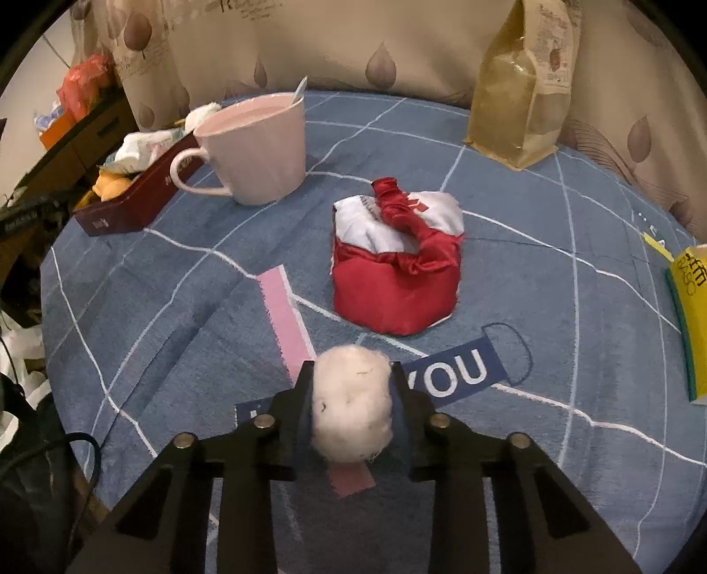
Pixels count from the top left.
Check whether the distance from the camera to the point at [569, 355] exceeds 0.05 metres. Yep
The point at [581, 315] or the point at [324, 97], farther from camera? The point at [324, 97]
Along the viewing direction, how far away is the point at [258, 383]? Roughly 0.131 metres
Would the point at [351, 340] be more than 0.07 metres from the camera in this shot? Yep
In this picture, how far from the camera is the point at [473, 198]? Roughly 0.202 metres
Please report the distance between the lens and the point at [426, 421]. Roughly 0.077 metres
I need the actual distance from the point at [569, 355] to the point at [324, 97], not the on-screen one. Roughly 0.503 metres
